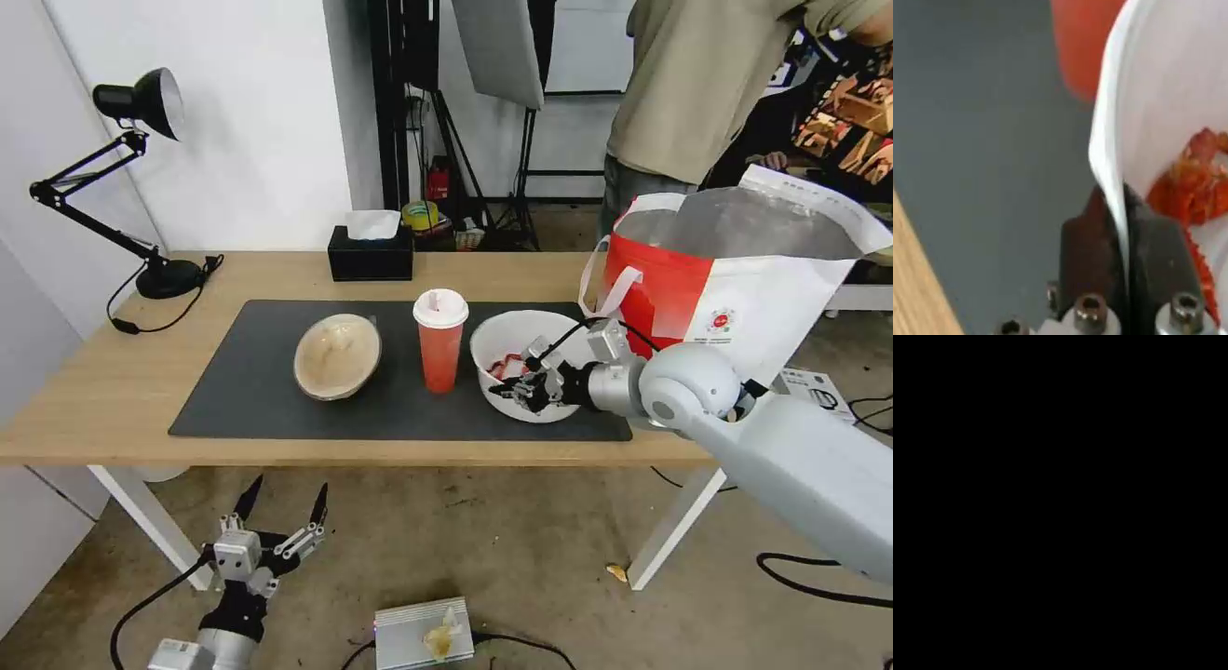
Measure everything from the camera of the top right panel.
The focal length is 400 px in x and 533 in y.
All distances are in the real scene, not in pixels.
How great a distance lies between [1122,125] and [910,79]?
158mm

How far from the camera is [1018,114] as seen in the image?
23.4 cm

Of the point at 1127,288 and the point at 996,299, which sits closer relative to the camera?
the point at 1127,288

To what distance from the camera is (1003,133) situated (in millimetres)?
230

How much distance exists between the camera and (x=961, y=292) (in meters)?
0.196

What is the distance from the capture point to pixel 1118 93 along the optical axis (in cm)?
13.4

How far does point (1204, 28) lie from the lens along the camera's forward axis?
0.167m

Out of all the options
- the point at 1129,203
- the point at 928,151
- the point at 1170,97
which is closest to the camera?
the point at 1129,203

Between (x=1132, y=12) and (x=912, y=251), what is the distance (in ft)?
0.465

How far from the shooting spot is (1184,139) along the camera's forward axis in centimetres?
19.0

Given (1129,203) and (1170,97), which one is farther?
(1170,97)

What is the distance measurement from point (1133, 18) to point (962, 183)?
0.120m

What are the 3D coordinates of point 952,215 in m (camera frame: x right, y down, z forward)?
(-0.057, 0.019, 0.213)

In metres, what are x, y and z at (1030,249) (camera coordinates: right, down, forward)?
(-0.015, 0.031, 0.202)

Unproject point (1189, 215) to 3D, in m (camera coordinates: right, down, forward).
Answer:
(0.061, 0.017, 0.187)

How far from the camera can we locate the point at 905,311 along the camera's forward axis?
0.640 feet

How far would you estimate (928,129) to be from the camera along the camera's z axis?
235 mm

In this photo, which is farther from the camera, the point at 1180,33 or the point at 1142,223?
the point at 1180,33

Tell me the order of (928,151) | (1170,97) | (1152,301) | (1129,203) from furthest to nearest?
(928,151) > (1170,97) > (1129,203) > (1152,301)

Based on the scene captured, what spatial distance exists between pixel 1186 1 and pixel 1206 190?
0.218 feet

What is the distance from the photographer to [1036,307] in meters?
0.190

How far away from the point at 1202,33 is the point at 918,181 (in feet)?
0.509
